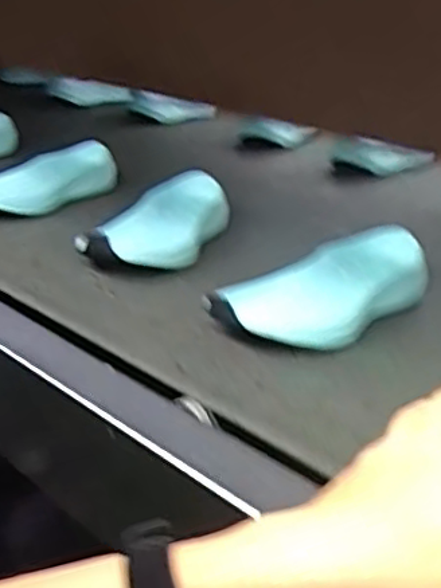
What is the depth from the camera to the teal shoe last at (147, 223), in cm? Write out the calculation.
Edges: (95, 262), (218, 182)
Actual span across the line of sight ≈ 13.6 cm
Apparent span = √((218 - 95)² + (262 - 182)²) = 147 px
Focal length ≈ 790 px
Depth = focal length × actual span / apparent span = 790 × 13.6 / 147 = 73.1 cm
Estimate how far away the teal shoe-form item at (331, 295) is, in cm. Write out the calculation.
Edges: (226, 323), (419, 242)
Actual span across the line of sight ≈ 15.8 cm
Apparent span = √((419 - 226)² + (323 - 242)²) = 209 px
Depth = focal length × actual span / apparent span = 790 × 15.8 / 209 = 59.7 cm
